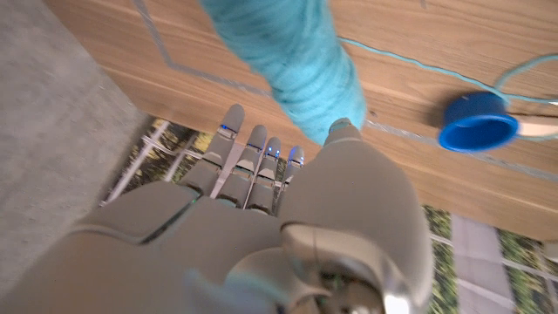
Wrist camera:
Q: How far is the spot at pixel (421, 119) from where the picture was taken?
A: 33.0 cm
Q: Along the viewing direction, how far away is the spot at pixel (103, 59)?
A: 44.9 cm
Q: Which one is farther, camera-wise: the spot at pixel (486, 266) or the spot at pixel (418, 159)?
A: the spot at pixel (486, 266)
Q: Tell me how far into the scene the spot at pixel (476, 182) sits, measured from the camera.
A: 43.5 cm
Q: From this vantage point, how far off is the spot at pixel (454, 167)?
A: 41.2 cm
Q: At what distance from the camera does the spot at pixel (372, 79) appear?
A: 29.4 cm
